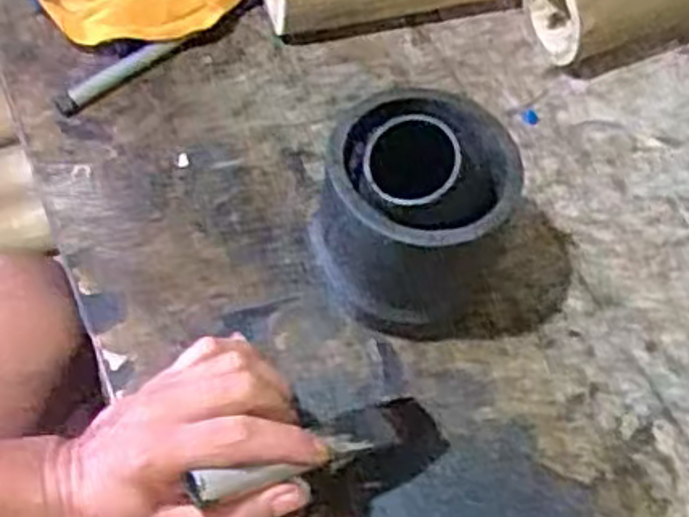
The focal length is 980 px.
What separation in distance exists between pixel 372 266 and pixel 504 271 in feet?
0.34

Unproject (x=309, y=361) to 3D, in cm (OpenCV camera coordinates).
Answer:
(-2.0, 5.9, 56.4)

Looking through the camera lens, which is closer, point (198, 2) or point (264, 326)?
point (264, 326)

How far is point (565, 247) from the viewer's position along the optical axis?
24.22 inches

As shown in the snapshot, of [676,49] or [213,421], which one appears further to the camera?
[676,49]

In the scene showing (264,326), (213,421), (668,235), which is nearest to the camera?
(213,421)

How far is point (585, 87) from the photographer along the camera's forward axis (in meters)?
0.69

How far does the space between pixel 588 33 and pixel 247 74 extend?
0.23 meters

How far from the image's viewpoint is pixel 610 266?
2.003ft

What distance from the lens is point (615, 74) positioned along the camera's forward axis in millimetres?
694

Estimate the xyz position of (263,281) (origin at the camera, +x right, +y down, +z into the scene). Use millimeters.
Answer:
(-48, 13, 584)

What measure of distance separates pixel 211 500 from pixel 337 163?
0.18 metres

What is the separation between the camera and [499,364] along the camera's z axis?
0.57 m

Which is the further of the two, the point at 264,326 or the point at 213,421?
the point at 264,326

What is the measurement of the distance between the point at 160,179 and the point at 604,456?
12.26 inches

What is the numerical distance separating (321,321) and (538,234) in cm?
15.0

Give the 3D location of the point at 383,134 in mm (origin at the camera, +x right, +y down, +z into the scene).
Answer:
(20, -64, 509)

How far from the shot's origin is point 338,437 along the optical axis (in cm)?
48.8

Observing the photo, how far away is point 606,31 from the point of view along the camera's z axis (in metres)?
0.67

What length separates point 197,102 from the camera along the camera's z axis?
64.8 centimetres

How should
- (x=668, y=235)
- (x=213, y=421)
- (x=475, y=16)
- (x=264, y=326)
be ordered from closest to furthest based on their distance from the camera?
1. (x=213, y=421)
2. (x=264, y=326)
3. (x=668, y=235)
4. (x=475, y=16)

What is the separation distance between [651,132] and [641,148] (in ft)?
0.05

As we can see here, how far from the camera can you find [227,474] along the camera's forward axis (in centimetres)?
45.2
